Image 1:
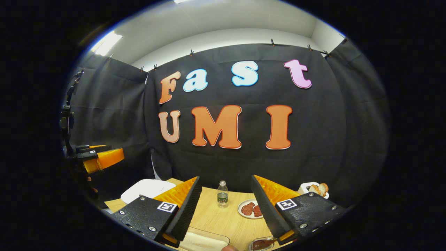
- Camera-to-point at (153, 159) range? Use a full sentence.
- Seen from the camera, the point at (153, 159) lies at a depth of 96.0 centimetres.
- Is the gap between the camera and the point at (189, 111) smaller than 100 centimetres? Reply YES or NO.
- YES
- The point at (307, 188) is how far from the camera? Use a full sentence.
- The distance between the lens and the point at (307, 188) is 37.7 centimetres.
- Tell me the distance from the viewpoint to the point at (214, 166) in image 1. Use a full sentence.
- The camera sees the point at (214, 166) in image 1 at a depth of 76.2 centimetres.
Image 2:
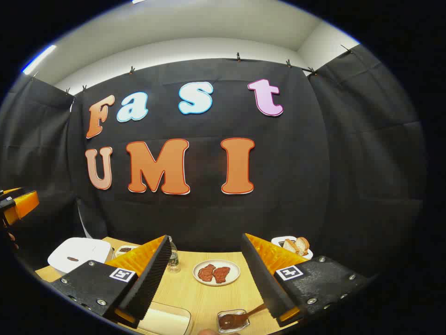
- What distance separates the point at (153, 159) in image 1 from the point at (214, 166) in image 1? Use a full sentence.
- Measured in 3D, the distance from the point at (153, 159) in image 1 to the point at (214, 166) in image 1 is 69.3 centimetres.
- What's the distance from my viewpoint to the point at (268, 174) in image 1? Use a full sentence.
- The distance from the camera to the point at (268, 174) in image 1 is 65.1 centimetres.
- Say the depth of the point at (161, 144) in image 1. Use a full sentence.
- Relative to the camera, the point at (161, 144) in image 1 sits at a depth of 94.8 centimetres.
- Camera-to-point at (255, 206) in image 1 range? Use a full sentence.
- The range from the camera to the point at (255, 206) in image 1 is 47.9 centimetres.
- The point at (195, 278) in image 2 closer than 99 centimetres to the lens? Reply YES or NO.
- YES
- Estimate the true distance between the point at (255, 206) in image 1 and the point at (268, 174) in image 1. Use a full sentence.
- Measured in 3D, the distance from the point at (255, 206) in image 1 to the point at (268, 174) in image 1 is 26.0 centimetres.
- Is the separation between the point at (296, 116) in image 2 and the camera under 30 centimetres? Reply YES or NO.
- NO
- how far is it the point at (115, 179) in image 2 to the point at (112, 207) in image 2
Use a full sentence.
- The point at (112, 207) in image 2 lies at a distance from the point at (115, 179) in image 2 of about 21.1 centimetres.
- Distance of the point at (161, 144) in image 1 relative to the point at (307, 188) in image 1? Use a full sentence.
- A string stretched from the point at (307, 188) in image 1 to the point at (161, 144) in image 1 would measure 119.9 centimetres.
